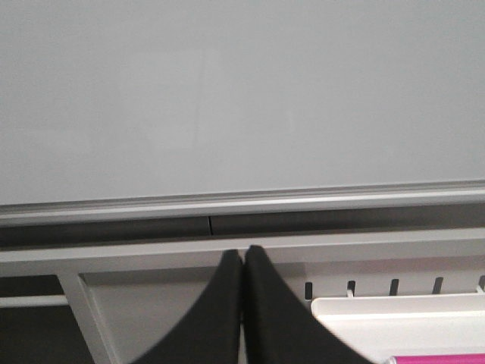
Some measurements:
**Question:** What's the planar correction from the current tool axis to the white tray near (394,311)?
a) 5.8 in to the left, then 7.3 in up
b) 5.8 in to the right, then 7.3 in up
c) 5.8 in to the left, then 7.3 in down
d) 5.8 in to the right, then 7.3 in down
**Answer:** d) 5.8 in to the right, then 7.3 in down

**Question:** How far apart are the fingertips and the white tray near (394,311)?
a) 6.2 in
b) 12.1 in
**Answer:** b) 12.1 in

